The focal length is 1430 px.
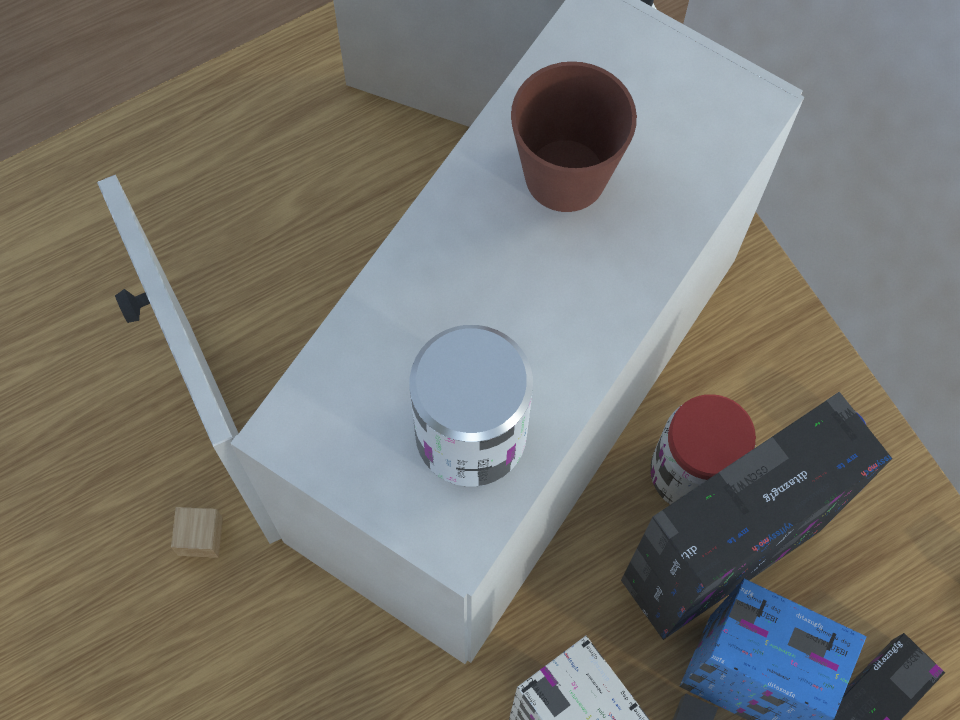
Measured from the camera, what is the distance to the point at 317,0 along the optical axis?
238.6 centimetres

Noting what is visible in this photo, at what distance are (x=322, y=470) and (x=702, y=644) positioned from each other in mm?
383

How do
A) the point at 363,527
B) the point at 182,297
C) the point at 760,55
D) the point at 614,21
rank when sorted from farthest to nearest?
the point at 760,55
the point at 182,297
the point at 614,21
the point at 363,527

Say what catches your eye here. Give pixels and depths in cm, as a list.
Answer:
- cup [571,132]: 101.9 cm

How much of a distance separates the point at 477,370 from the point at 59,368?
0.567m

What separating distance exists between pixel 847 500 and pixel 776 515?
12.7 centimetres

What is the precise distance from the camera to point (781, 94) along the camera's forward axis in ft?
3.432

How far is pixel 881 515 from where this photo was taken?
4.065ft

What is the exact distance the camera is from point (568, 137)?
1.024 meters

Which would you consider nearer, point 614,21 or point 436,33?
point 614,21

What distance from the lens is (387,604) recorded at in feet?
3.821

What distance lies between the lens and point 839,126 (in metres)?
1.668

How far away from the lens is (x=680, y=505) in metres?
1.008

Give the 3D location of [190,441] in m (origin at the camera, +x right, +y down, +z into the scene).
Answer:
(-0.254, 0.072, 1.257)

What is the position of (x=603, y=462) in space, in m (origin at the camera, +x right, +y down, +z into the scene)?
(0.108, 0.090, 1.253)

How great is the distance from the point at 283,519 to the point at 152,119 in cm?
46.7

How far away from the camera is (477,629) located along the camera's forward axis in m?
1.080

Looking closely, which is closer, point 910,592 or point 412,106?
point 910,592
